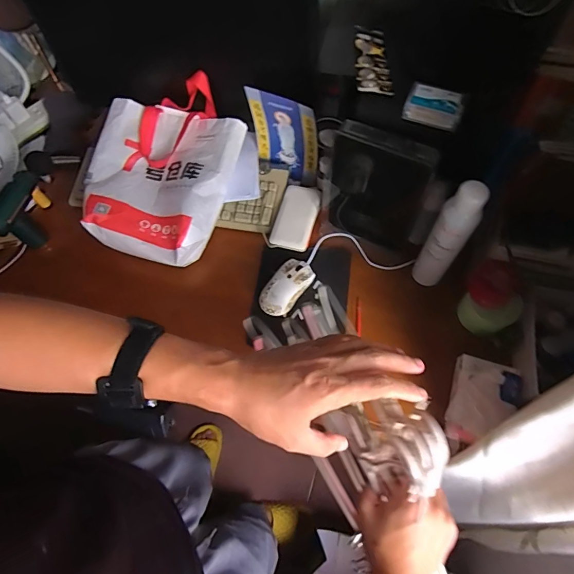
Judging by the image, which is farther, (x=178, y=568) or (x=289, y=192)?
(x=289, y=192)

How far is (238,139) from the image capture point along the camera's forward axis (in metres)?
0.768

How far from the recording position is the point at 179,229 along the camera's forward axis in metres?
0.725

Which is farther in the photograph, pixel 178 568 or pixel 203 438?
pixel 203 438

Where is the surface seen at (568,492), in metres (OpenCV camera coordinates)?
(0.330, 0.241, 0.455)

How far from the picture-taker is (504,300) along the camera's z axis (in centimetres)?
61.9

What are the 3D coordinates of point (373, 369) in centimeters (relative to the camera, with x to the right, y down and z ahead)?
(7.6, 7.2, 33.8)

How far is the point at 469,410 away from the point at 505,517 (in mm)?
167

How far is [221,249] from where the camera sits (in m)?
0.798

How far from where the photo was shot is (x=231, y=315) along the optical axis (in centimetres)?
74.2

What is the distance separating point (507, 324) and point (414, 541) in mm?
416

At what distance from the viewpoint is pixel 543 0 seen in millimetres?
449

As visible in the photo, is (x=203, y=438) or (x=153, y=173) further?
(x=203, y=438)

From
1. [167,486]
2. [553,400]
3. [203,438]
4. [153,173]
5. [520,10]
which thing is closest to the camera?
[553,400]

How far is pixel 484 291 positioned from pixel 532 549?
0.416 metres

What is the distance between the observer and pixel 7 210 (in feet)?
2.371

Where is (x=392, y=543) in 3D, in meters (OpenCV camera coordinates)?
(0.102, 0.247, 0.374)

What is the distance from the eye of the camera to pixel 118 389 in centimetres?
31.2

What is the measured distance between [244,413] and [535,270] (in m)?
0.544

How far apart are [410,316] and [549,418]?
1.090ft

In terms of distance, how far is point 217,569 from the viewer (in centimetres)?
52.7

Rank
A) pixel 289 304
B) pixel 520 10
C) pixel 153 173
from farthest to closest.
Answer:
pixel 153 173, pixel 289 304, pixel 520 10

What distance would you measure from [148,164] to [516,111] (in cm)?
67.5
